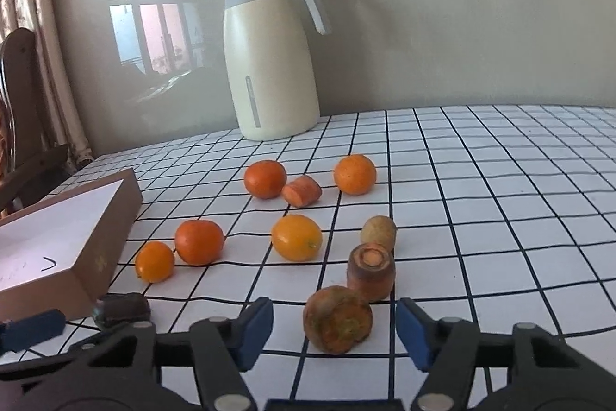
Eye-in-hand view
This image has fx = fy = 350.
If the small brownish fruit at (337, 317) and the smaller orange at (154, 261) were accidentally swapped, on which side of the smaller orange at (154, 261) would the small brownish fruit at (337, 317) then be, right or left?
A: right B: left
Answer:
B
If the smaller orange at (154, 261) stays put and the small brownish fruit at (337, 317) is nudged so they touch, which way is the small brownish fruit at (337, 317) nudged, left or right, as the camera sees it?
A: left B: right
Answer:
A
